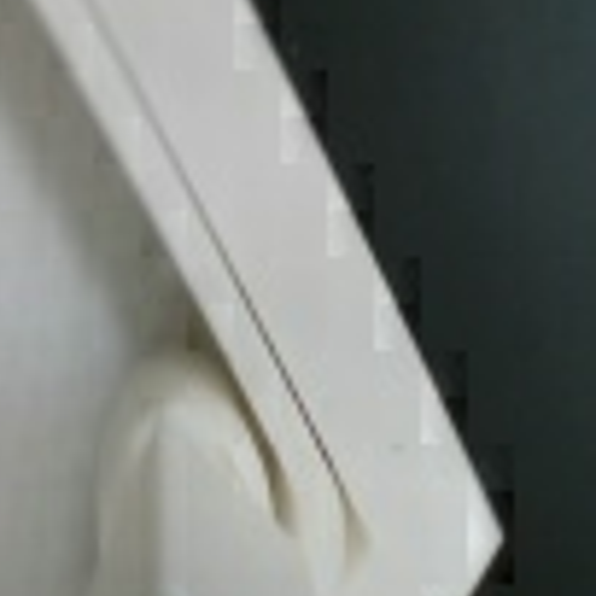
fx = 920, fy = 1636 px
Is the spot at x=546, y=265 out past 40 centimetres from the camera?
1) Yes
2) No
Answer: 2)
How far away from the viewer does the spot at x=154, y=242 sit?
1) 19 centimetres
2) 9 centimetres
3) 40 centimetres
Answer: 1)
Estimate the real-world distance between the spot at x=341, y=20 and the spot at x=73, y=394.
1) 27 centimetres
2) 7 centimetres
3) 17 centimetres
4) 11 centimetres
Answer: 2)
